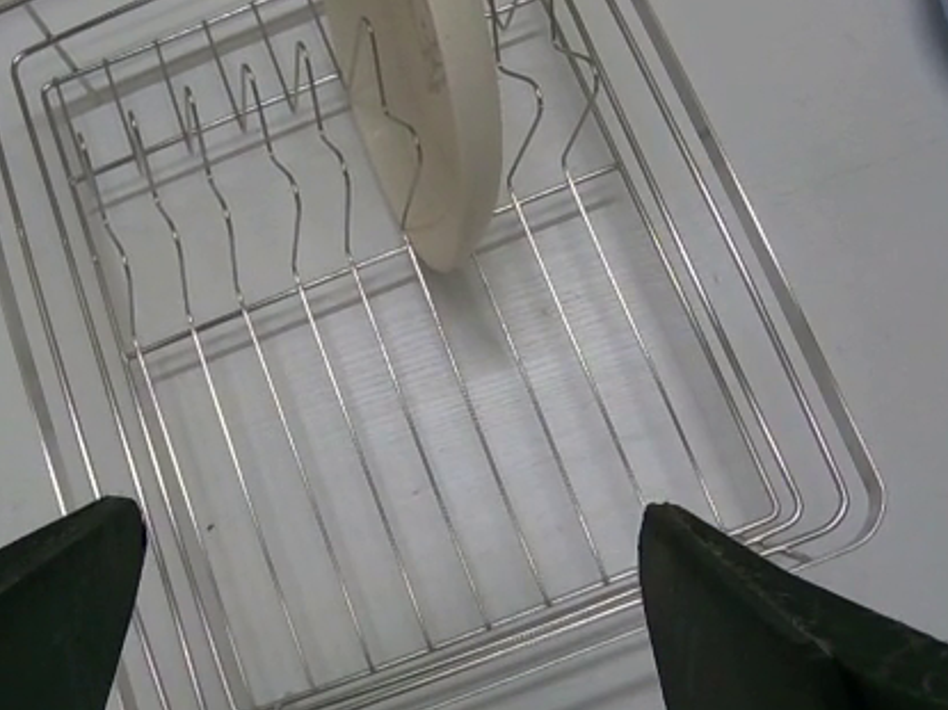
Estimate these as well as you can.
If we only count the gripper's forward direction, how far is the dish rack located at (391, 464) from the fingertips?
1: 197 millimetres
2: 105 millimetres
1
